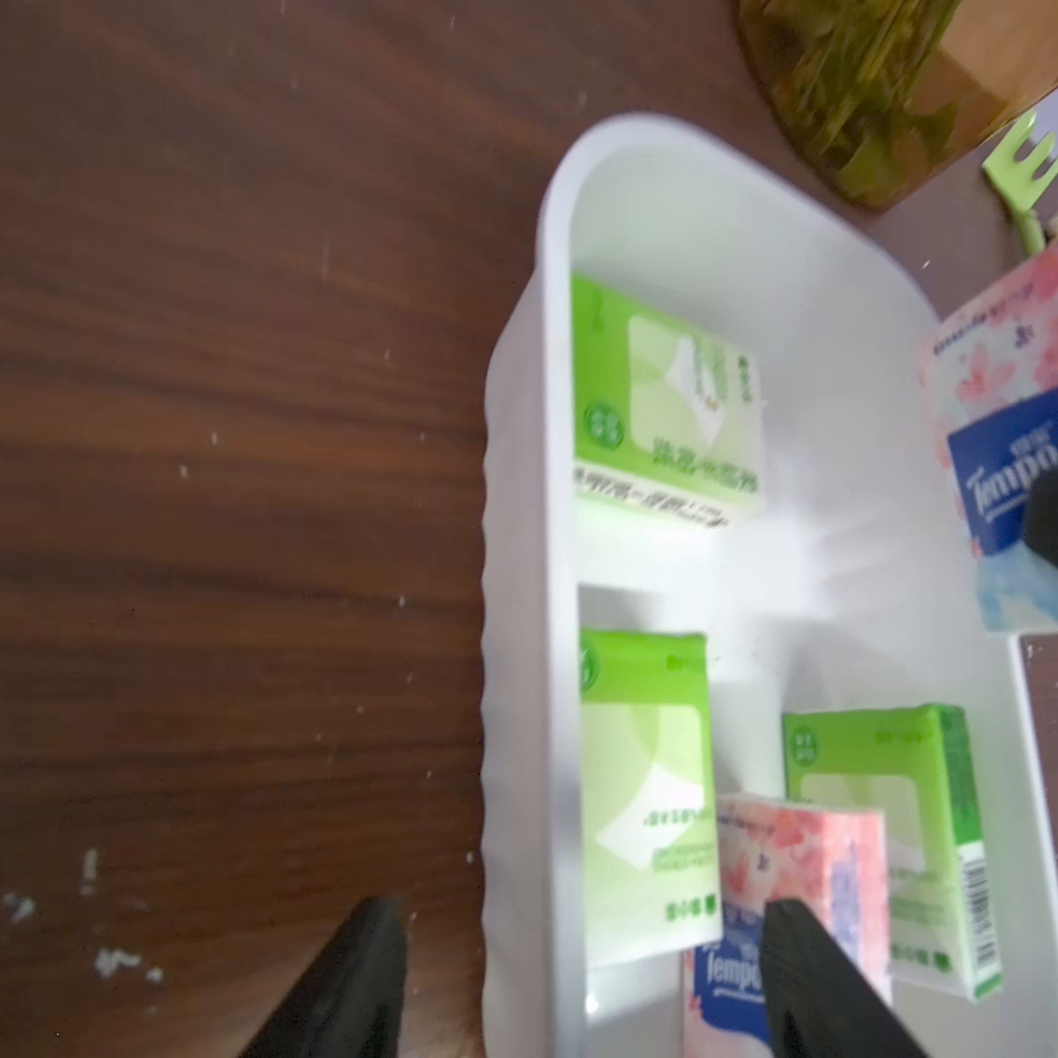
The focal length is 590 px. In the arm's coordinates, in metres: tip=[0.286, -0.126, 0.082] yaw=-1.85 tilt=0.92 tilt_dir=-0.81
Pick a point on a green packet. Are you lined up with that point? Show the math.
Green packet: pixel (869, 758)
Going straight down, the gripper lands at: (586, 906)
Offset right in the picture: about 0.117 m
Offset up in the picture: about 0.022 m
Picture right, in the arm's axes = (cos(yaw), sin(yaw)) = (cos(-1.85), sin(-1.85)) = (-0.276, -0.961)
Picture up, in the arm's axes = (-sin(yaw), cos(yaw)) = (0.961, -0.276)
Move = offset right * picture right + offset up * picture up = 0.117 * (-0.276, -0.961) + 0.022 * (0.961, -0.276) = (-0.011, -0.119) m
Goal = tip + move = (0.286, -0.126) + (-0.011, -0.119) = (0.275, -0.245) m
Distance to move = sqrt((-0.011)^2 + (-0.119)^2) = 0.120 m
Lined up (within 0.02 m)? 0.120 >= 0.02, so no
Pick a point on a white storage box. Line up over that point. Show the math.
White storage box: pixel (828, 592)
Going straight down, the gripper lands at: (586, 906)
Offset right in the picture: about 0.139 m
Offset up in the picture: about 0.080 m
Picture right, in the arm's axes = (cos(yaw), sin(yaw)) = (cos(-1.85), sin(-1.85)) = (-0.276, -0.961)
Picture up, in the arm's axes = (-sin(yaw), cos(yaw)) = (0.961, -0.276)
Move = offset right * picture right + offset up * picture up = 0.139 * (-0.276, -0.961) + 0.080 * (0.961, -0.276) = (0.039, -0.156) m
Goal = tip + move = (0.286, -0.126) + (0.039, -0.156) = (0.325, -0.282) m
Distance to move = sqrt(0.039^2 + (-0.156)^2) = 0.161 m
Lined up already (within 0.02 m)? 0.161 >= 0.02, so no
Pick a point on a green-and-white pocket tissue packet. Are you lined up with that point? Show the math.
Green-and-white pocket tissue packet: pixel (651, 835)
Going straight down, the gripper lands at: (586, 906)
Offset right in the picture: about 0.038 m
Offset up in the picture: about 0.006 m
Picture right, in the arm's axes = (cos(yaw), sin(yaw)) = (cos(-1.85), sin(-1.85)) = (-0.276, -0.961)
Picture up, in the arm's axes = (-sin(yaw), cos(yaw)) = (0.961, -0.276)
Move = offset right * picture right + offset up * picture up = 0.038 * (-0.276, -0.961) + 0.006 * (0.961, -0.276) = (-0.005, -0.038) m
Goal = tip + move = (0.286, -0.126) + (-0.005, -0.038) = (0.281, -0.164) m
Distance to move = sqrt((-0.005)^2 + (-0.038)^2) = 0.038 m
Lined up (within 0.02 m)? 0.038 >= 0.02, so no
